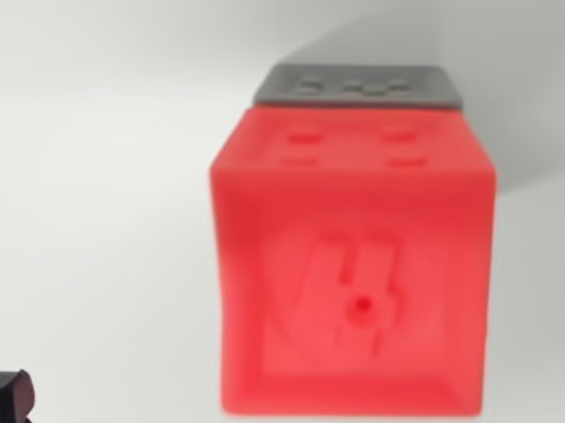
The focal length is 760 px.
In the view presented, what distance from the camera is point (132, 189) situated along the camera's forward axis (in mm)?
260

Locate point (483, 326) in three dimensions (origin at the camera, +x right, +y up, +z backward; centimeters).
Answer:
(4.0, -2.3, -14.8)

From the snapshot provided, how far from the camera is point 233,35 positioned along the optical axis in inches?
9.46

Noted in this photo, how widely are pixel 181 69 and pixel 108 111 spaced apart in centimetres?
2.8

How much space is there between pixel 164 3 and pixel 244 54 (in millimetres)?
29

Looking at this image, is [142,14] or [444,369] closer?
[444,369]

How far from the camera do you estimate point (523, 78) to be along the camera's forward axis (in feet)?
0.769

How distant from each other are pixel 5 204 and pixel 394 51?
139 millimetres

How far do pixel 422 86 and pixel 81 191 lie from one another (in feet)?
0.394

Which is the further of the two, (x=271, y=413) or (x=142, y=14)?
(x=142, y=14)

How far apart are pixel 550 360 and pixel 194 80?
15.6 centimetres

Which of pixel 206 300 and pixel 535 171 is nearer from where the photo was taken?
pixel 535 171

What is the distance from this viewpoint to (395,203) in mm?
144

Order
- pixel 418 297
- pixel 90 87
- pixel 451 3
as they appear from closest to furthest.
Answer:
1. pixel 418 297
2. pixel 451 3
3. pixel 90 87

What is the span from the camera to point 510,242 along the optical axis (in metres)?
0.251

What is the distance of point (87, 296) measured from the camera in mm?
274

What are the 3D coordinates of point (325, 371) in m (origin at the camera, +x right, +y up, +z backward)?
(0.009, -0.033, -0.157)

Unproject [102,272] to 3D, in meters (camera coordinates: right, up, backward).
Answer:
(-0.061, -0.021, -0.270)

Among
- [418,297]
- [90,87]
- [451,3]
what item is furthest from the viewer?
[90,87]

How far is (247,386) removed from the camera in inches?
6.21

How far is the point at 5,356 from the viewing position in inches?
11.20

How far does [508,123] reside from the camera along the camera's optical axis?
23.9cm

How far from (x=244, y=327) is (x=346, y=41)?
0.116 meters
